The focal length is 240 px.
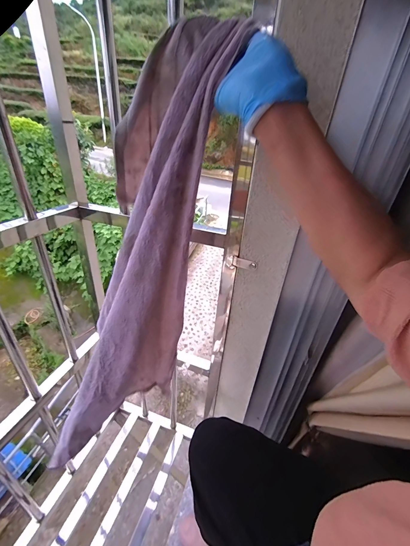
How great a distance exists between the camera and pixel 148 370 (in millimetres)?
427

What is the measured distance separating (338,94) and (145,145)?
0.262 metres

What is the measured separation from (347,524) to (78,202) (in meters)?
0.649

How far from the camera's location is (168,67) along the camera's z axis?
284 mm

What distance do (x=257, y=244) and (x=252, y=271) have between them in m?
0.056

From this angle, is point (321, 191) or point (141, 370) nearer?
point (321, 191)

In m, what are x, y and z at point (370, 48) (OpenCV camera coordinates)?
(0.190, -0.259, 0.275)

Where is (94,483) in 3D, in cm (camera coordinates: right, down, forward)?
(-41.2, 78.5, 88.8)

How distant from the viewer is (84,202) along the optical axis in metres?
0.549

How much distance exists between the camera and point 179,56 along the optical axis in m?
0.277

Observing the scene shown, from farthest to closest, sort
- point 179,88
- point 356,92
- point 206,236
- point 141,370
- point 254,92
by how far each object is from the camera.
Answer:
point 206,236, point 141,370, point 356,92, point 179,88, point 254,92

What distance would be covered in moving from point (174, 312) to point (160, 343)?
0.212 feet

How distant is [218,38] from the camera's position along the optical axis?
10.25 inches

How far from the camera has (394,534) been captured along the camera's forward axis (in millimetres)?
169

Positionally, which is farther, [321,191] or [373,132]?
[373,132]

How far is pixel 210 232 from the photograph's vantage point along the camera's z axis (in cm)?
46.1

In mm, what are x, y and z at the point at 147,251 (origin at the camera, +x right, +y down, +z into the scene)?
(-76, -28, 317)

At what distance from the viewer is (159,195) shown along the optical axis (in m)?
0.296

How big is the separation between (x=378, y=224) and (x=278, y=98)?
0.166 metres

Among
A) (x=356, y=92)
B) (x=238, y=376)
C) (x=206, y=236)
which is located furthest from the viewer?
(x=238, y=376)

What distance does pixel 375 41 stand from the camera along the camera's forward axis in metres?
0.271

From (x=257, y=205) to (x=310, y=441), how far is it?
646mm
